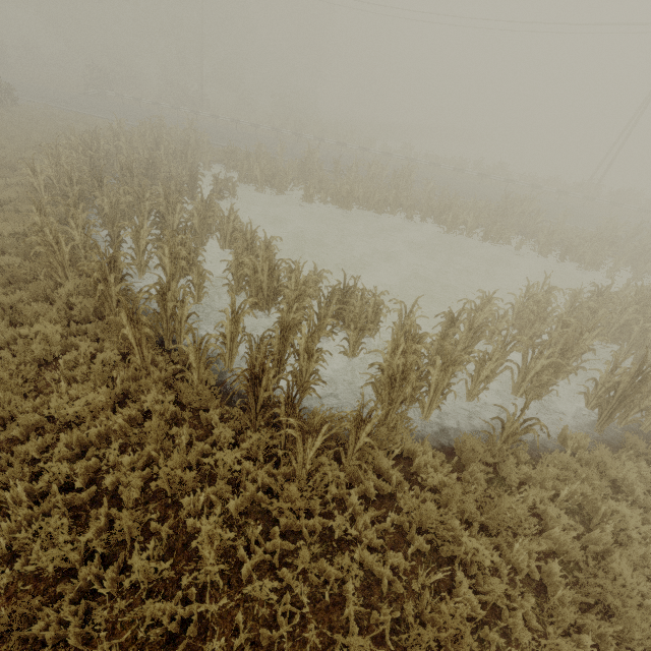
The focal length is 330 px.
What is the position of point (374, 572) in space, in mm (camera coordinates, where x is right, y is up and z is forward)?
(646, -3230, 4262)

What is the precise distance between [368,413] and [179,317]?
4510 millimetres

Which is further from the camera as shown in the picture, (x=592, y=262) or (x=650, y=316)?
(x=592, y=262)

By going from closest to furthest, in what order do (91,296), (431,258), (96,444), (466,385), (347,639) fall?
1. (347,639)
2. (96,444)
3. (466,385)
4. (91,296)
5. (431,258)

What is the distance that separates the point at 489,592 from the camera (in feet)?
13.8

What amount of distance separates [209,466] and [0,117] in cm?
2640

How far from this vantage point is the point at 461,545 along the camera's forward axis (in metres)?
4.54

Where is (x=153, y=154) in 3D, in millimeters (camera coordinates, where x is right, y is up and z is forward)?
(-7254, 7211, 13695)

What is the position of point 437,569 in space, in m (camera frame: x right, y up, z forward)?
(1.53, -3.32, 4.43)

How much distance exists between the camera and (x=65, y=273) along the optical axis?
7.57 meters

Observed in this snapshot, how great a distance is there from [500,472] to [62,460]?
681 centimetres

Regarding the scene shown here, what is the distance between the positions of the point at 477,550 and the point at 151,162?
1667cm

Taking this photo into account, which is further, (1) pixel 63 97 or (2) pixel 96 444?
(1) pixel 63 97

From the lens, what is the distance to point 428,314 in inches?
425

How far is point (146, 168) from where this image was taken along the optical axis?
45.2 feet

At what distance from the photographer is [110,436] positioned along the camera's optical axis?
5.18m

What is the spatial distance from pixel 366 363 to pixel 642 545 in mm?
5460

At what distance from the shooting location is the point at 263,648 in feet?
11.7

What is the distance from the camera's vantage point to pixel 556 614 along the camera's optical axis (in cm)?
412

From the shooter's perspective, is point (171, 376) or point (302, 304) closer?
point (171, 376)

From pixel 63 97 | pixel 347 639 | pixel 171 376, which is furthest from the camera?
pixel 63 97
